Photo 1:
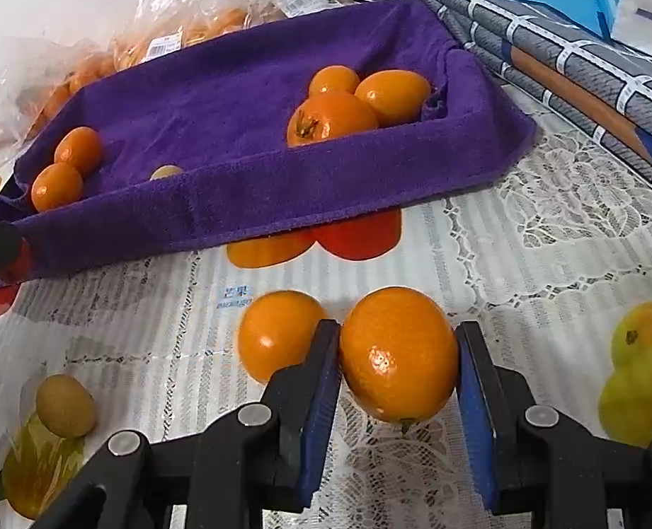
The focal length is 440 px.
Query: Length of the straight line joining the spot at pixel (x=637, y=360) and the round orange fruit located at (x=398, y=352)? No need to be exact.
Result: Approx. 88 mm
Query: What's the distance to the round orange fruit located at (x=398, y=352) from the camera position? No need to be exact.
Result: Approx. 101 mm
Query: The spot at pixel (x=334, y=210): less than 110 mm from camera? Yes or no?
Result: No
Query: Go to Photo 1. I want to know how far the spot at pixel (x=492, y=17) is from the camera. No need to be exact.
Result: Approx. 217 mm
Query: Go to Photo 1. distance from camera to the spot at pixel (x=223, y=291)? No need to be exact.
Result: Approx. 189 mm
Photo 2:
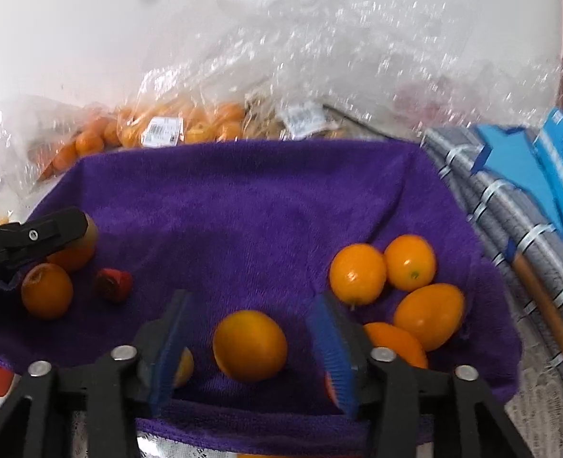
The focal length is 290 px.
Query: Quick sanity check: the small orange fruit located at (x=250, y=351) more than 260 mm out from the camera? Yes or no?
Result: No
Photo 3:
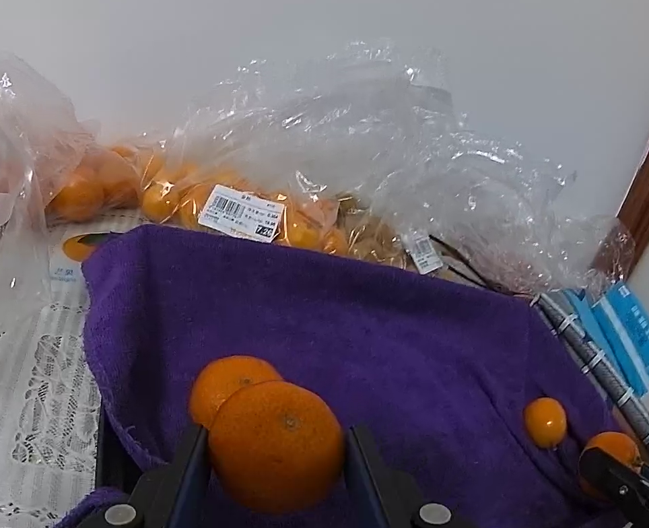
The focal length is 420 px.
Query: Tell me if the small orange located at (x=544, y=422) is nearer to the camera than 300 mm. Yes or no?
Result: Yes
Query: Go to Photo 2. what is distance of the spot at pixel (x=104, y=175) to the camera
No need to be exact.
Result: Approx. 243 mm
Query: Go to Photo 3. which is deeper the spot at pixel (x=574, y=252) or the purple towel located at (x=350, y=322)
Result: The spot at pixel (x=574, y=252)
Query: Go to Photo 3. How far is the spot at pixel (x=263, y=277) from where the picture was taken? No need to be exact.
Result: Approx. 246 mm
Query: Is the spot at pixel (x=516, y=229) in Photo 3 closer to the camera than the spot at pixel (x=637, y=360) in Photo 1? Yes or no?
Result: No
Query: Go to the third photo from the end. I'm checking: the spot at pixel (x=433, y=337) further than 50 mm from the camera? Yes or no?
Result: Yes
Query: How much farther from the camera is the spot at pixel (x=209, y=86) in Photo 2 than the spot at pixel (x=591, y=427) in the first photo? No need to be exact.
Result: 203 mm
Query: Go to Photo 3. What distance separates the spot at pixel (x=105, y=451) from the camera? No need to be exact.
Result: Approx. 105 mm
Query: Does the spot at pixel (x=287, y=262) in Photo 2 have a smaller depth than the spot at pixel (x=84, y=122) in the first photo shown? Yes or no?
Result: Yes
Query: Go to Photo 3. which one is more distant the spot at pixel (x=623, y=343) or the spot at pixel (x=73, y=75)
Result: The spot at pixel (x=623, y=343)
